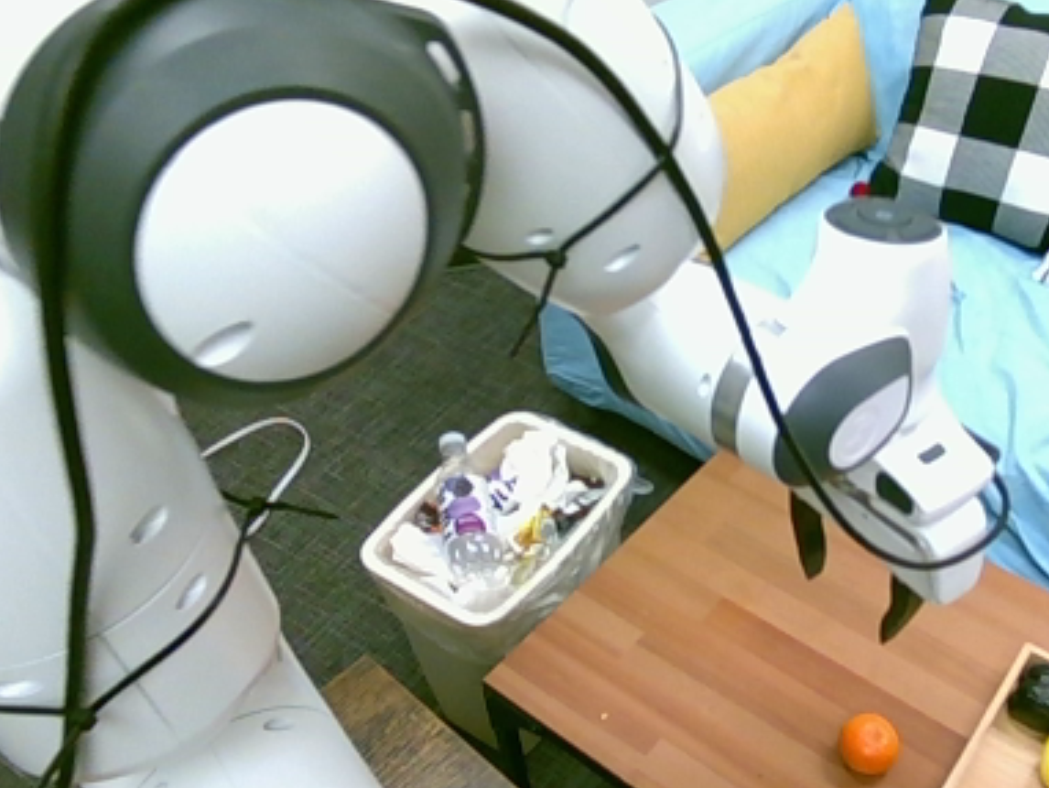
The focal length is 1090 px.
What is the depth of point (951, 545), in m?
0.716
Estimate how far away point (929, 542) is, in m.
0.710
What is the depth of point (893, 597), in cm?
80.8
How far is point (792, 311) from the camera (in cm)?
62.9
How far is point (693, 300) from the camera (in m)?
0.659
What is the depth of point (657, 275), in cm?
45.1
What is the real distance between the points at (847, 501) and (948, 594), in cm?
10.1
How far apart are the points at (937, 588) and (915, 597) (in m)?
0.077
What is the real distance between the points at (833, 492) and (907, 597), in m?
0.094
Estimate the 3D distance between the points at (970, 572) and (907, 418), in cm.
12.1
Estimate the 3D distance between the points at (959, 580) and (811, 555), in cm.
17.4
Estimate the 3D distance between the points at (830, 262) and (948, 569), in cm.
22.7
